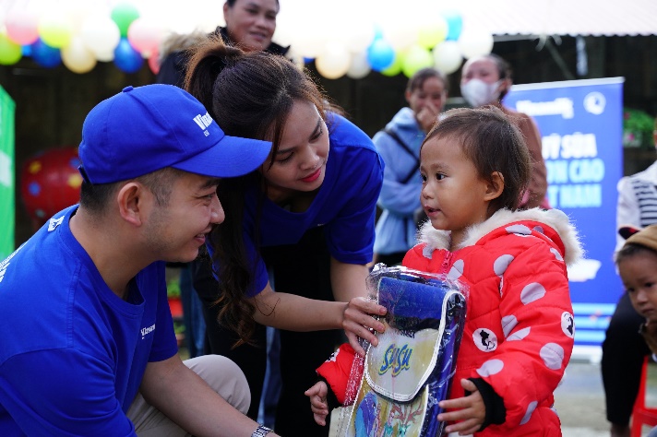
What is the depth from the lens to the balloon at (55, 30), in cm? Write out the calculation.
Opposite edges: (55, 11), (55, 48)
Real size across the view ≈ 27.3 cm
Size in the image = 48 - 11 = 37 px
Focal length ≈ 810 px
Depth = focal length × real size / size in the image = 810 × 27.3 / 37 = 597.6 cm
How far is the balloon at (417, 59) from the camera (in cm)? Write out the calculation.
Opposite edges: (401, 67), (431, 52)
Real size across the view ≈ 25.6 cm
Size in the image = √((431 - 401)² + (67 - 52)²) = 34 px
Depth = focal length × real size / size in the image = 810 × 25.6 / 34 = 609.9 cm
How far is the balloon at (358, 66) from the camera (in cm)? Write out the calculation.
Opposite edges: (358, 52), (358, 79)
Real size across the view ≈ 21.1 cm
Size in the image = 79 - 52 = 27 px
Depth = focal length × real size / size in the image = 810 × 21.1 / 27 = 633.0 cm
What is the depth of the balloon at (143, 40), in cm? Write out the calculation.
Opposite edges: (130, 24), (158, 48)
Real size across the view ≈ 27.4 cm
Size in the image = √((158 - 130)² + (48 - 24)²) = 37 px
Depth = focal length × real size / size in the image = 810 × 27.4 / 37 = 599.8 cm
